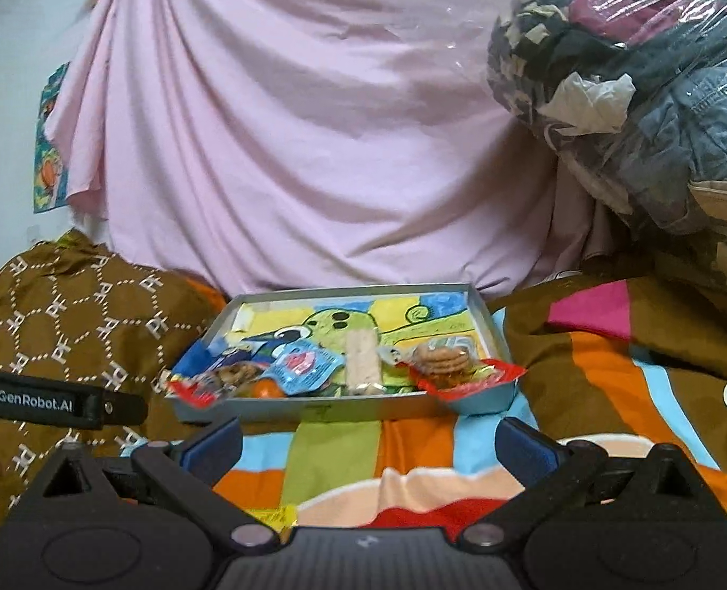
Is the distance from the camera to the spot at pixel (583,456) greater than the distance to the spot at pixel (496,364)? Return a boolean. false
How far does the camera sit from the spot at pixel (437,263) (cm)? 56.8 cm
The spot at pixel (314,223) is how far from the camera (cm)? 58.8 cm
How far are the spot at pixel (583,456) and the spot at pixel (314,223) from each other (cm)? 54.6 cm
Guess how far the spot at pixel (478,43) is from the lens. Use cm. 51.4 cm
Please identify which of the spot at pixel (311,455) and the spot at pixel (44,306) is nearest the camera. the spot at pixel (311,455)
